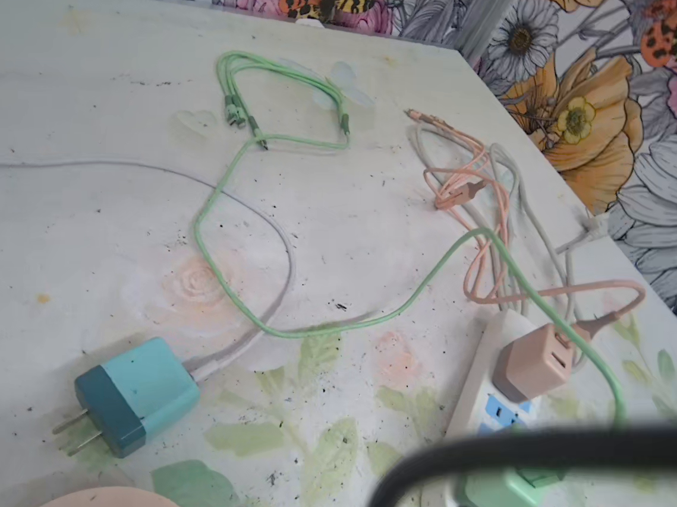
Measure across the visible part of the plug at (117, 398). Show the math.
Physical size: about 4.1 cm
Edges: (95, 367), (145, 437)
Size in pixels = sqrt((145 - 95)^2 + (437 - 367)^2) = 86 px
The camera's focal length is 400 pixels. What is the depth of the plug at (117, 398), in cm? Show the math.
Distance = focal length * physical size / size in pixels = 400 * 4.1 / 86 = 19.1 cm
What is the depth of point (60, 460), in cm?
19.5
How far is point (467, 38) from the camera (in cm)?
73.5
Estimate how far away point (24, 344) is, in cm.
21.3
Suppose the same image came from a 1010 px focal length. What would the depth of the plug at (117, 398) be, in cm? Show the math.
Distance = focal length * physical size / size in pixels = 1010 * 4.1 / 86 = 48.2 cm
